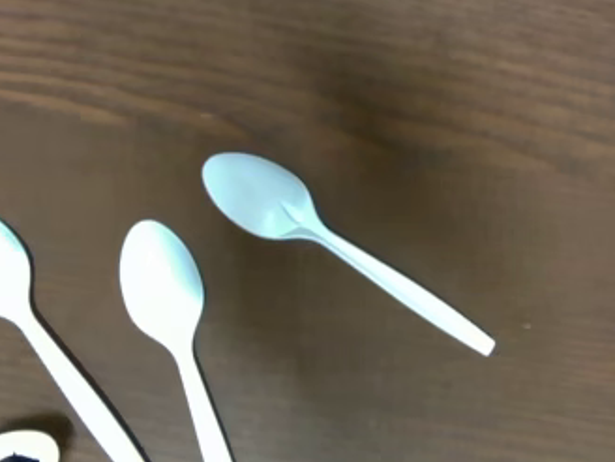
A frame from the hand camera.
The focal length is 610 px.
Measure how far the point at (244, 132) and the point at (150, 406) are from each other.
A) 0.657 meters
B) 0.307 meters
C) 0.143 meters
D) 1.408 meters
C
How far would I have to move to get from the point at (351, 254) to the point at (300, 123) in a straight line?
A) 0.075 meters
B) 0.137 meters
A
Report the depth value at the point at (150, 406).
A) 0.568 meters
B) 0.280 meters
B
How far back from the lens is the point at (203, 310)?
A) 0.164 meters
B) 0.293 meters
B
